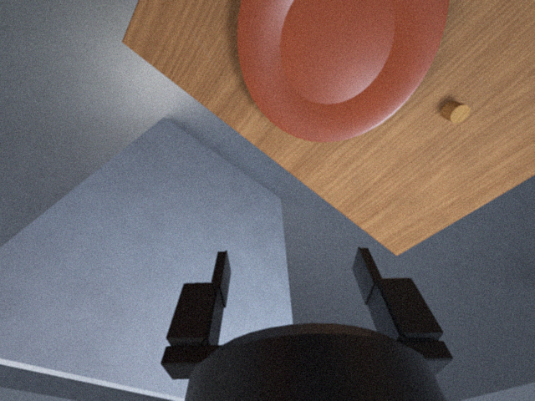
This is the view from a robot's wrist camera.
Q1. Checking alignment with the plate located at (x=336, y=60): does the arm go left or right?
A1. right

Q2. Is the gripper to the left of the cylinder located at (x=455, y=111) in the image? Yes or no?
A2. Yes.

Q3. What forward advance puts the fingertips level with the cylinder located at (x=455, y=111) (cm)? Leave out the unit.
A3. 24.2

Q4. Given the gripper's current pointing direction, how far ahead of the fingertips is the plate located at (x=336, y=60) (cm)? Leave out the unit.
A4. 26.0

Q5. Can you see if the point at (x=184, y=83) is left of the fingertips? Yes or no?
A5. Yes.

Q6. Does the TCP fall short of the point at (x=392, y=202) after 62 centimetres along its heading? Yes or no?
A6. No.

